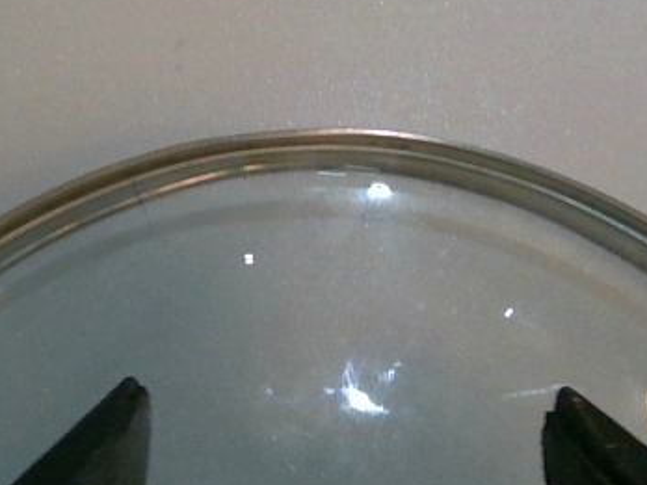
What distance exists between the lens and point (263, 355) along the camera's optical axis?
15.8 cm

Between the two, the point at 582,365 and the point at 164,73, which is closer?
the point at 582,365

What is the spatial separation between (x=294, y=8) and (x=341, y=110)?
0.038 metres

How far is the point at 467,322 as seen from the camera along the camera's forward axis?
0.536ft

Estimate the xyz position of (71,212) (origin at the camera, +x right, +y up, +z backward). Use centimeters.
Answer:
(-5.8, 0.7, -16.8)

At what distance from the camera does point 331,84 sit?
0.193 meters

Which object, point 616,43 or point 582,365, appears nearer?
point 582,365

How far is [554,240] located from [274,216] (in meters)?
0.064

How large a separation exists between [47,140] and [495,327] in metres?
0.115

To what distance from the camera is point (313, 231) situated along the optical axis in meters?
0.171

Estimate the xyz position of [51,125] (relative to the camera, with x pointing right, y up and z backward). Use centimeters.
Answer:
(-6.8, 2.9, -18.1)

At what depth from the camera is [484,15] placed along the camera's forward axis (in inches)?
8.18

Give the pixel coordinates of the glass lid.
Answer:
(354, 277)

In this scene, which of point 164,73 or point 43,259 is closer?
point 43,259

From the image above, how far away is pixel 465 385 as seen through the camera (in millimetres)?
157

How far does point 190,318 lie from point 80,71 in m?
0.077

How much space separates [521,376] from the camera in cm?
15.8

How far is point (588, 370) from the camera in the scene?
0.517ft
